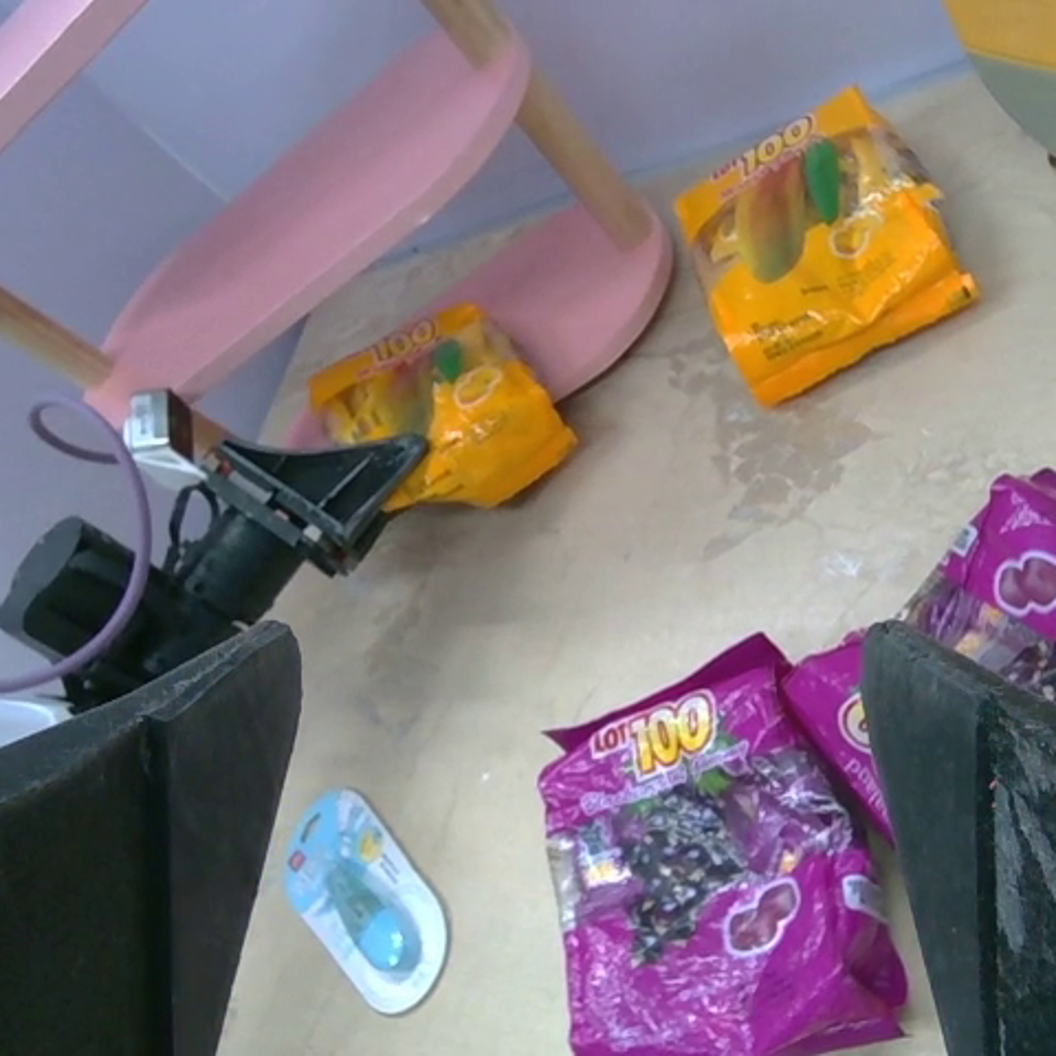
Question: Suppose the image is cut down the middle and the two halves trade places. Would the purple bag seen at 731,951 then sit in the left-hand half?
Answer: yes

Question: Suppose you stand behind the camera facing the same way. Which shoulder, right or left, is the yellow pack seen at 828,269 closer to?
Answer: right

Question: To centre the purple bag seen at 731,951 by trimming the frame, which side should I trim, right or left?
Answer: left

